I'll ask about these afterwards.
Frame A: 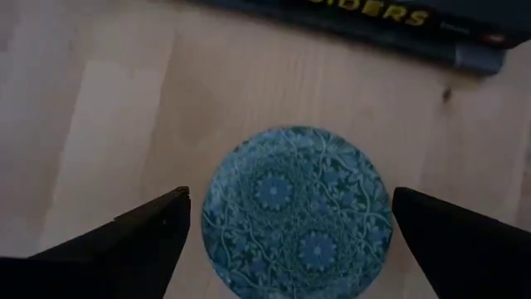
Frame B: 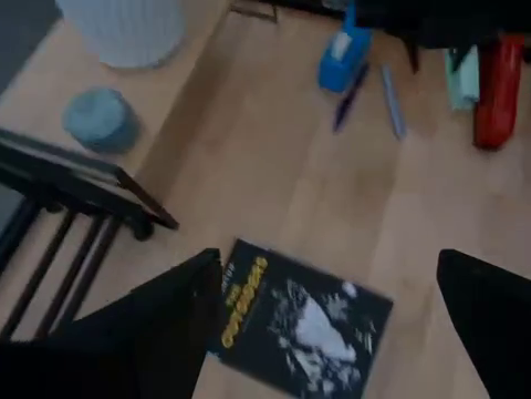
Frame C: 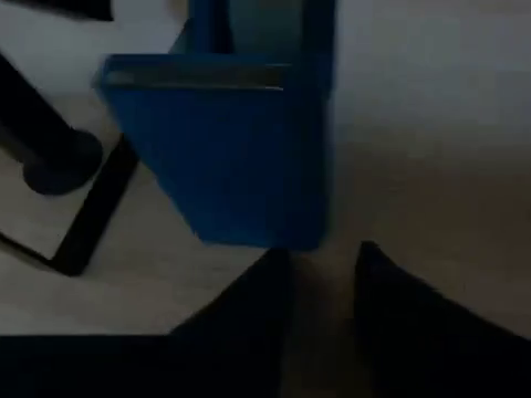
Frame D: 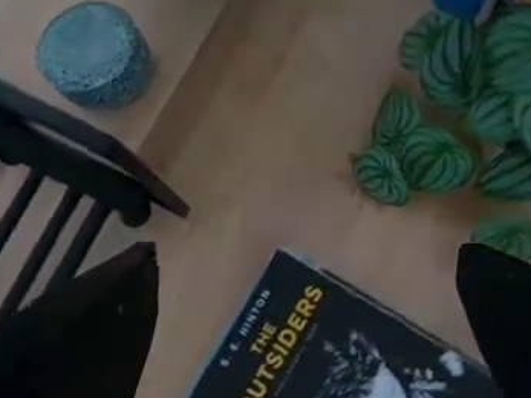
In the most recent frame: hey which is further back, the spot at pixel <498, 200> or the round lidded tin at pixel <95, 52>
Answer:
The spot at pixel <498, 200> is the farther one.
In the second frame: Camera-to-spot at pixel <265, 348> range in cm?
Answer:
Roughly 42.3 centimeters.
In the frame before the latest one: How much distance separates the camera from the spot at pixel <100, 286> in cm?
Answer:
The spot at pixel <100, 286> sits about 11.7 centimeters away.
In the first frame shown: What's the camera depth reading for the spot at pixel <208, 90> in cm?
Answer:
The spot at pixel <208, 90> sits about 13.7 centimeters away.
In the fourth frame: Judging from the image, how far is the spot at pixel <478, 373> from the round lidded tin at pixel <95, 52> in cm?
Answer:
Somewhere around 34.2 centimeters.
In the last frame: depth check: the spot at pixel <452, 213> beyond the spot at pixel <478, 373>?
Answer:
Yes
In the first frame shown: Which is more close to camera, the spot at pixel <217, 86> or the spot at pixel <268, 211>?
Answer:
The spot at pixel <268, 211> is closer.
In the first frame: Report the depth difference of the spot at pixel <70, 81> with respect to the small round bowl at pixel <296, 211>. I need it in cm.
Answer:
It's 4.9 centimeters farther away.
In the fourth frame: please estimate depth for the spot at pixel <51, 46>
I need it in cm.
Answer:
It's roughly 28.4 centimeters from the lens.
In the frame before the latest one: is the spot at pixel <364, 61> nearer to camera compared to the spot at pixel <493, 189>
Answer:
No
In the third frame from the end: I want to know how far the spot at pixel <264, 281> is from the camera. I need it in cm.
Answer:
That's 44.7 centimeters.
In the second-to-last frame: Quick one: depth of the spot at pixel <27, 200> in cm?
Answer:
13.7 centimeters.
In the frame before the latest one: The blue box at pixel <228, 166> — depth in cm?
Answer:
Its depth is about 8.6 centimeters.
